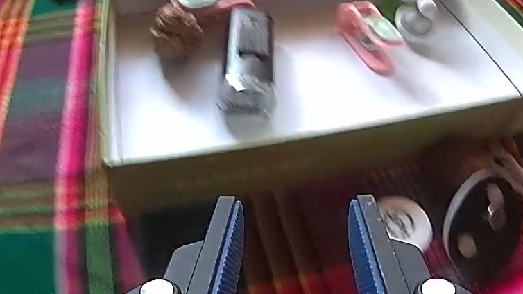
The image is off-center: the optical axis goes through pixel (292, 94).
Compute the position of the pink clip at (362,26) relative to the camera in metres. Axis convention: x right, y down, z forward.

(0.040, -0.044, 0.248)

